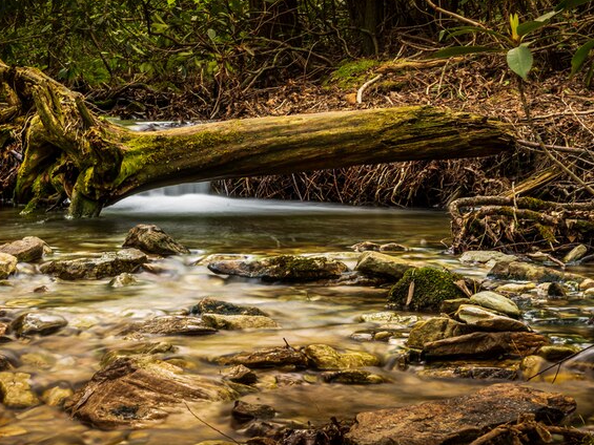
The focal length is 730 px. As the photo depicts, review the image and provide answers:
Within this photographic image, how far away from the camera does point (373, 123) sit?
4.18 m

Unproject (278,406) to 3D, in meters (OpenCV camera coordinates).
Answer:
(-0.06, 0.54, 2.16)

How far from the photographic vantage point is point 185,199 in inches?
158

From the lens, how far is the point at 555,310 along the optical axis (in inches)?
112

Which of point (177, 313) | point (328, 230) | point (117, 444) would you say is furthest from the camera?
point (328, 230)

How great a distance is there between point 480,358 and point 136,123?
2.86 m

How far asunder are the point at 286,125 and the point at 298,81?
55cm

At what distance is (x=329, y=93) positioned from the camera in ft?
14.6

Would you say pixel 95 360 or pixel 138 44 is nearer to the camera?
pixel 95 360

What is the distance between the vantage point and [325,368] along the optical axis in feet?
7.77

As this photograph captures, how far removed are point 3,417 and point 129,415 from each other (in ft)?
1.24

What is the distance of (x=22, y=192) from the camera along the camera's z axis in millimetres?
4171

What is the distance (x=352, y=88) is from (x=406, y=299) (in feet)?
6.71

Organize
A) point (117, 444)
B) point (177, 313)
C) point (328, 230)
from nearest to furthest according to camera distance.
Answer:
1. point (117, 444)
2. point (177, 313)
3. point (328, 230)

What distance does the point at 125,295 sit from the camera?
2.77m

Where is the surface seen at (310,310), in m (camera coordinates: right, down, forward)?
(0.05, 0.33, 2.75)

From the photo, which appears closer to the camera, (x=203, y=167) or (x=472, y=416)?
(x=472, y=416)

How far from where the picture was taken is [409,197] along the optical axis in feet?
14.3

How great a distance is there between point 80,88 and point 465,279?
2.84m

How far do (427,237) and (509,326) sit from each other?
1.20 meters

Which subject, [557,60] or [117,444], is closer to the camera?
[117,444]

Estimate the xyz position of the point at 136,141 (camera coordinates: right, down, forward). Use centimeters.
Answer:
(-93, -47, 418)

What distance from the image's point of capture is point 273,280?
298cm
